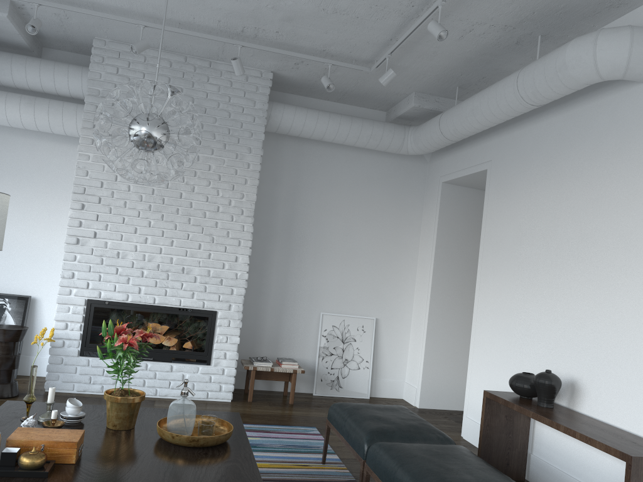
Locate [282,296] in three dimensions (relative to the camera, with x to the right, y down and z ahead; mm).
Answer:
(-424, 601, 6021)

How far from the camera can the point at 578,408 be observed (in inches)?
143

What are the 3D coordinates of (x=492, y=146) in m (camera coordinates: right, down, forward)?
(1.57, -0.87, 5.10)

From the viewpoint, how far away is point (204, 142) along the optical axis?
5.28 metres

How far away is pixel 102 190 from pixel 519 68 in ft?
12.5

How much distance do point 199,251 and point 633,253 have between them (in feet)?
11.7

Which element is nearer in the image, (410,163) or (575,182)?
(575,182)

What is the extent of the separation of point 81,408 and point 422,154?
15.4ft

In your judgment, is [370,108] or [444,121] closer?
[444,121]

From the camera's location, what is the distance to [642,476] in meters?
2.65

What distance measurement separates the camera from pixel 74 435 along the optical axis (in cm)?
241

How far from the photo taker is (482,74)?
495 centimetres

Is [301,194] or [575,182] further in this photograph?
[301,194]

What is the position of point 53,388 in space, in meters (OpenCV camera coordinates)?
(-1.39, 0.76, 2.88)

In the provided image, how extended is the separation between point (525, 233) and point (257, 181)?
8.18 feet

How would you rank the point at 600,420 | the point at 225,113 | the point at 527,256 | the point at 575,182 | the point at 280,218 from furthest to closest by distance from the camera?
the point at 280,218 > the point at 225,113 > the point at 527,256 > the point at 575,182 > the point at 600,420

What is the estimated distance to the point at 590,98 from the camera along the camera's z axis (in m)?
3.88

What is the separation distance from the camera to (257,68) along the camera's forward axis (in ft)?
17.8

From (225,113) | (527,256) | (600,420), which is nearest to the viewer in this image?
(600,420)

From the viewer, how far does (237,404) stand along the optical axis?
17.1ft

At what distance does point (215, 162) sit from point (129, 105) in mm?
2604

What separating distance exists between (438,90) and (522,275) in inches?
82.9

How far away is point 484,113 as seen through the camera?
4.50m
